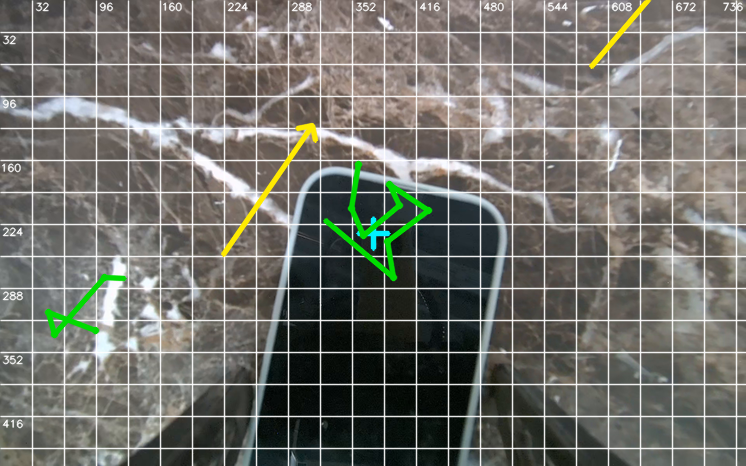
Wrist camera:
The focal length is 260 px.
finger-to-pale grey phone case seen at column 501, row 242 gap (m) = 0.064
